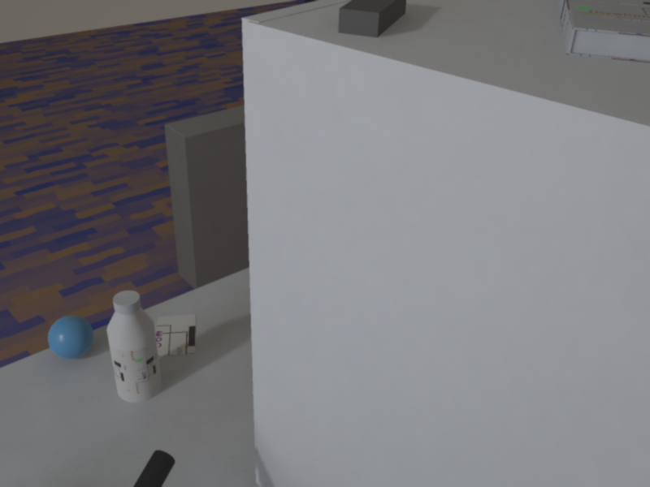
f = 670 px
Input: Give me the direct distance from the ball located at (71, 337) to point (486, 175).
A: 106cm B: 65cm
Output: B
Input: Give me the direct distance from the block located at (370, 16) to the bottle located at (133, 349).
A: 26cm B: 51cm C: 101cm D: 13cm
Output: B
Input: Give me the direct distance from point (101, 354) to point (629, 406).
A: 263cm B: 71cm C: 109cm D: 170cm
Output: B
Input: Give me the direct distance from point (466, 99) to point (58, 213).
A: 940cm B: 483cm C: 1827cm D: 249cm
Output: D
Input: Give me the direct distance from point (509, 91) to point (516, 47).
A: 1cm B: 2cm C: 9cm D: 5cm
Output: C
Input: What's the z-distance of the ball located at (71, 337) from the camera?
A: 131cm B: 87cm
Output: B
